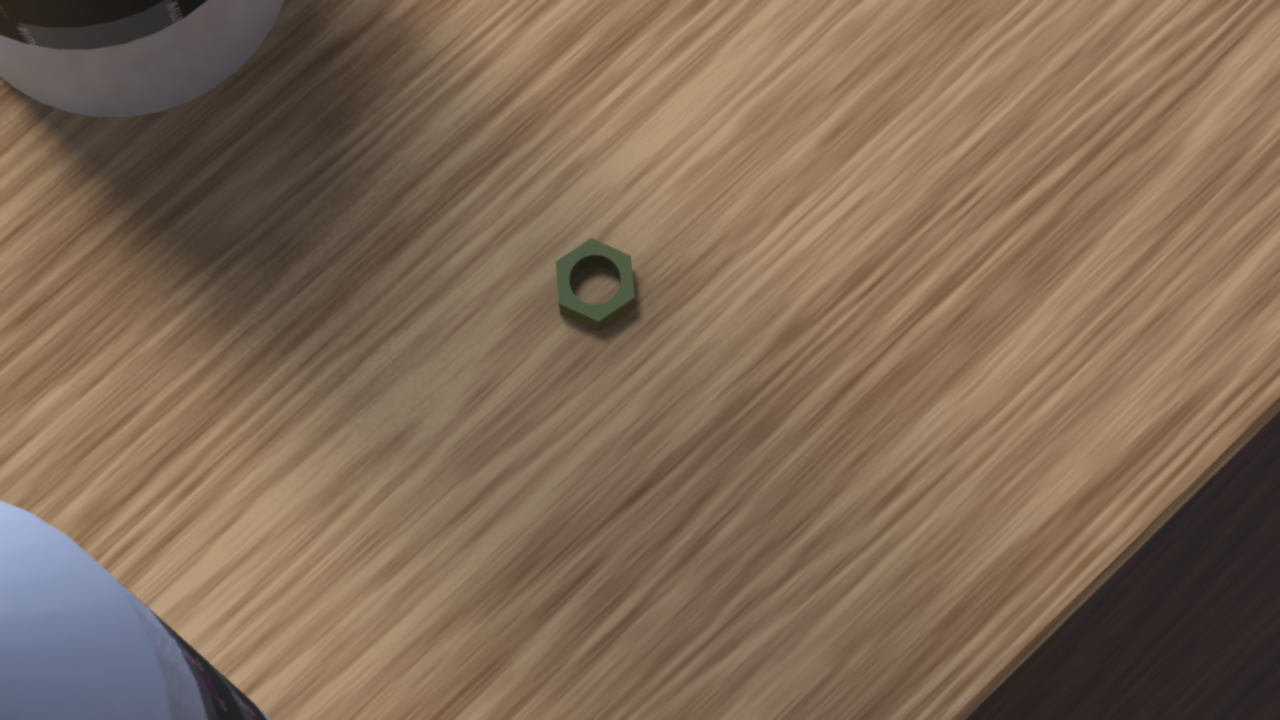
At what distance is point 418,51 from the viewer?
57.2 cm

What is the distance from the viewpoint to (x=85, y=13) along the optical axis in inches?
20.15

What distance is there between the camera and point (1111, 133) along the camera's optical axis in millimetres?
567

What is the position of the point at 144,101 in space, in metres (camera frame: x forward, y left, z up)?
(0.561, 0.107, 0.056)

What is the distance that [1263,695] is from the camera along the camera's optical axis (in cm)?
125.0

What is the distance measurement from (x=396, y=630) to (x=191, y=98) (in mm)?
126

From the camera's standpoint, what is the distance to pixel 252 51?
57.0 cm

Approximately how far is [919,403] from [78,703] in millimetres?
260

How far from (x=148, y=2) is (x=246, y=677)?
0.139 metres

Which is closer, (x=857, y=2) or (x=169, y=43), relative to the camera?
(x=169, y=43)

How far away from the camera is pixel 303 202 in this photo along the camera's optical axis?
0.563 meters

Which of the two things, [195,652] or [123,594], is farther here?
[195,652]

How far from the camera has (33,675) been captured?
323 millimetres

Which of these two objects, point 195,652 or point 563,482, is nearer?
point 195,652

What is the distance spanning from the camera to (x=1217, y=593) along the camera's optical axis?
126.2 cm

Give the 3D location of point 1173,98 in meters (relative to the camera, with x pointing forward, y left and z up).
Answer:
(0.569, -0.117, 0.057)

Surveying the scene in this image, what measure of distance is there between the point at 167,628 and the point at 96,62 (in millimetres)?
180
